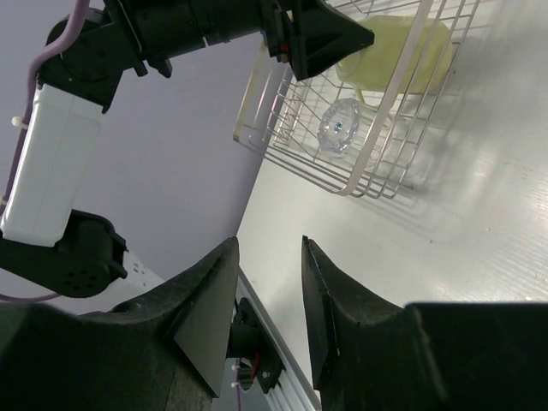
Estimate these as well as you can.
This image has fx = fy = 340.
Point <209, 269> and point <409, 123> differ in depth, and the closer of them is point <209, 269>.
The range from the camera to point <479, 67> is three hundred seventy-three millimetres.
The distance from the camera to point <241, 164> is eight hundred thirty-one millimetres.
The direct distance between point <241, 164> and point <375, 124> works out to five hundred thirteen millimetres.
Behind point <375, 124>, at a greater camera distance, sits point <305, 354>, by one hundred seventy-one millimetres.
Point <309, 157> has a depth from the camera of six hundred thirty-five millimetres.
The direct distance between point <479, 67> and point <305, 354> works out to four hundred fifty-nine millimetres.
